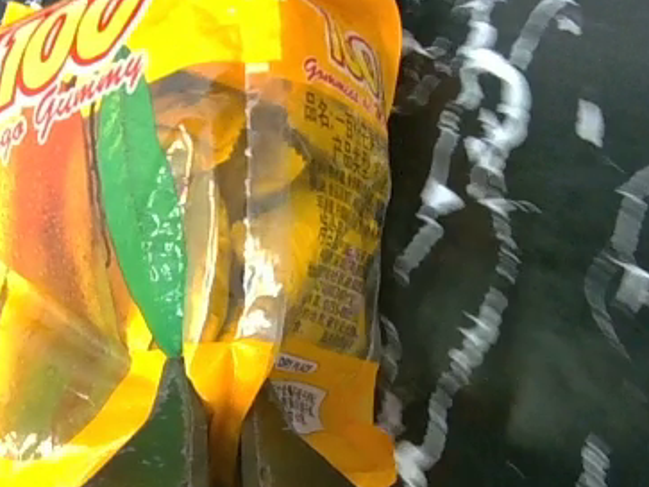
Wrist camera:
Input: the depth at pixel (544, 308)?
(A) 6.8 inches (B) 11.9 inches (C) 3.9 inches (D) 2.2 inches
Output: (A)
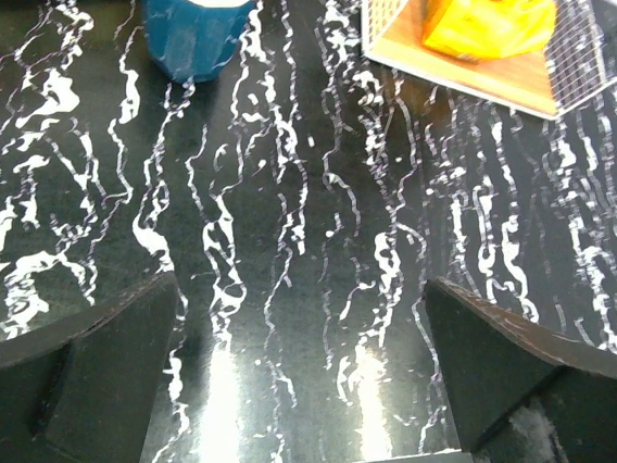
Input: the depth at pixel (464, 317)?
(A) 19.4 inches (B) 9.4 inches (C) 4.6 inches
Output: (C)
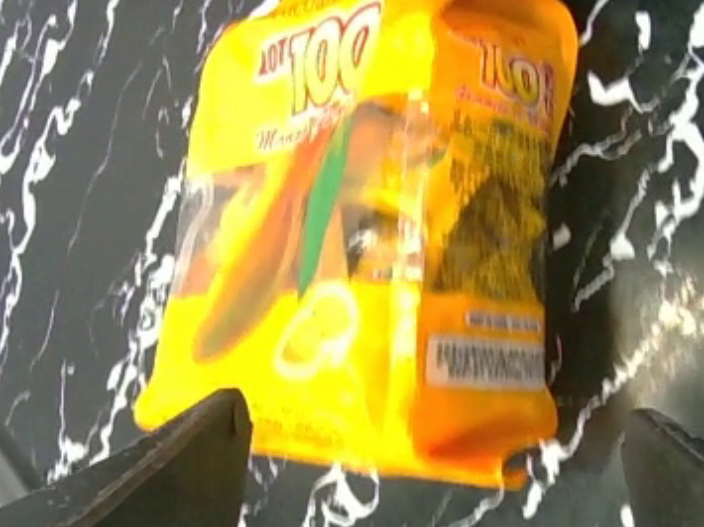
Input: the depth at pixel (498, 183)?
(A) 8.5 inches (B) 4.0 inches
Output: (A)
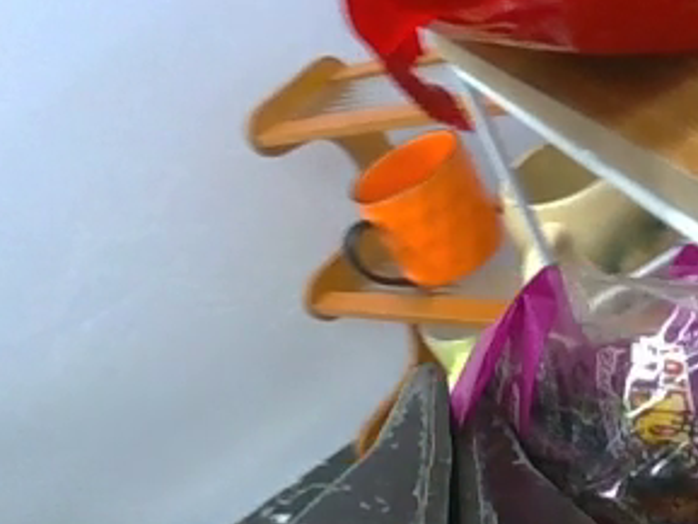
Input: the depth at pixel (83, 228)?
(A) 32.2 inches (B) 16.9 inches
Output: (A)
